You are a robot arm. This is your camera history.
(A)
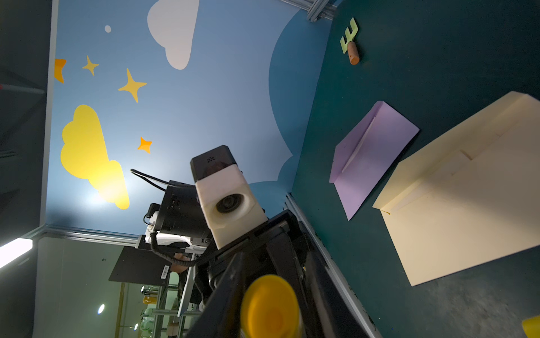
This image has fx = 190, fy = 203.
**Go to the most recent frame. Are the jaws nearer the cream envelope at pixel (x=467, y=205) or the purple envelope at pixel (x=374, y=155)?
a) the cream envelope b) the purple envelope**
a) the cream envelope

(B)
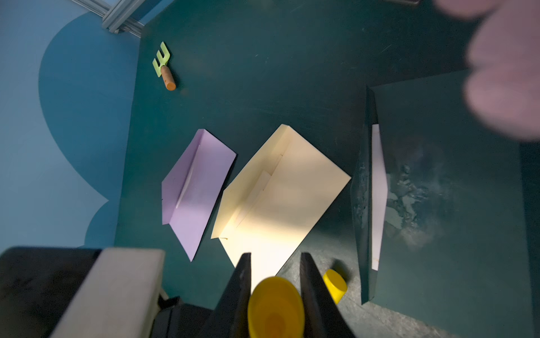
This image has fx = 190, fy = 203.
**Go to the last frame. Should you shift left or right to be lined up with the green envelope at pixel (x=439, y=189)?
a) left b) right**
b) right

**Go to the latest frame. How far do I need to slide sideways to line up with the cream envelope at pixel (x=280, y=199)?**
Right: 0.009m.

